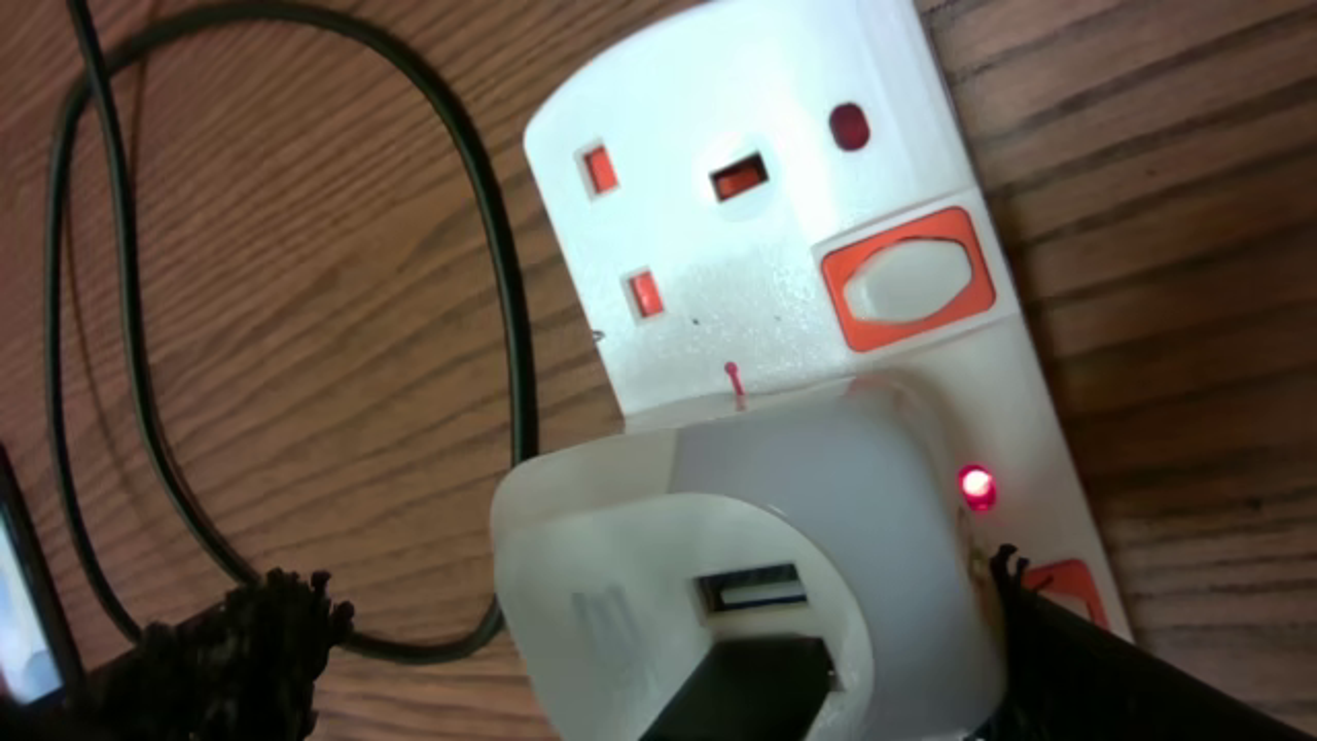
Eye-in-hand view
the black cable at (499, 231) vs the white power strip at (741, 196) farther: black cable
